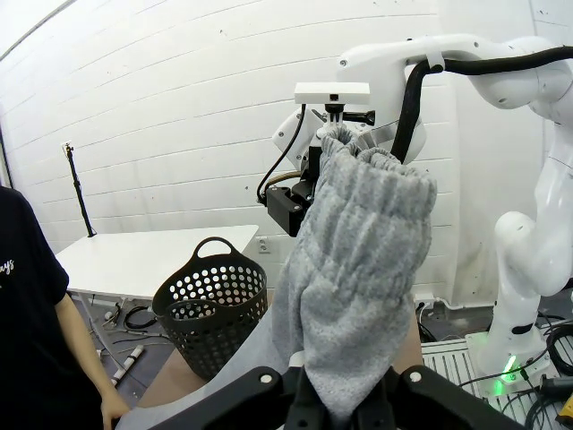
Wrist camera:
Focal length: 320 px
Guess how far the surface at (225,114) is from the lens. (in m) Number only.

1.734

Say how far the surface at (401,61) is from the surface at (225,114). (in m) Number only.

1.500

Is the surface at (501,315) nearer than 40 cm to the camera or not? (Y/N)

N.

